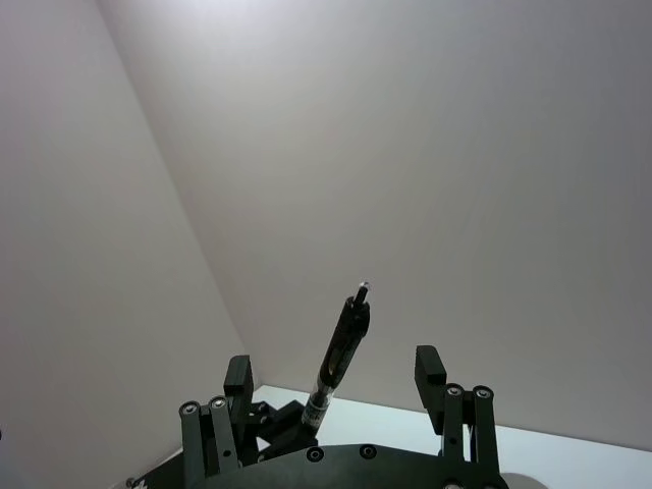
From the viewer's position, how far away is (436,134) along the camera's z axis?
49.5 cm

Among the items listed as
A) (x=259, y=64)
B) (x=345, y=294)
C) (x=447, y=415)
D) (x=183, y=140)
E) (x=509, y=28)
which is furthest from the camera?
(x=183, y=140)

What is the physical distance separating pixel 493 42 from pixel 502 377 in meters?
0.438

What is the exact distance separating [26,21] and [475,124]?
2.263ft

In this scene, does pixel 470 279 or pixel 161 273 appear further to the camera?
pixel 161 273

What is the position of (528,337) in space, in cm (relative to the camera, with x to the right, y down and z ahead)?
(26.8, 12.2, 52.2)

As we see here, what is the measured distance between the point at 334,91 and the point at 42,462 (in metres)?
0.718

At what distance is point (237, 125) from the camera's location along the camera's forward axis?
0.698m

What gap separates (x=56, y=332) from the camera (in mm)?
640

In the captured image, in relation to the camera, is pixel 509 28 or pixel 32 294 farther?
pixel 32 294

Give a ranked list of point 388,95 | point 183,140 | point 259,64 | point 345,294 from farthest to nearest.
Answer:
1. point 183,140
2. point 345,294
3. point 259,64
4. point 388,95

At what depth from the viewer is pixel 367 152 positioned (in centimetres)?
56.7

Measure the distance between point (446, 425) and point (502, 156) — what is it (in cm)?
39.9

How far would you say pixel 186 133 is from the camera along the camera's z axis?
807 millimetres

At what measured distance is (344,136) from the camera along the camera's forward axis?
57.7cm

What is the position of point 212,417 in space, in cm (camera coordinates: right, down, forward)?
(-3.8, 5.9, 13.7)

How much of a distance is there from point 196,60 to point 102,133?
0.212 meters

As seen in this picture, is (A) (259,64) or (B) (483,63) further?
(A) (259,64)

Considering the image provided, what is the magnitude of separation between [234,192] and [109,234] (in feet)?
0.780

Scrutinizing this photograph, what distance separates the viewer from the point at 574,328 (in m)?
0.479

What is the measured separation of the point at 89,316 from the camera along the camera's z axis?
0.681 metres

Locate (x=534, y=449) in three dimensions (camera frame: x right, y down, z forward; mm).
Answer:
(288, 281, 544)

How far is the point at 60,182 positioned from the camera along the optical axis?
0.653 m
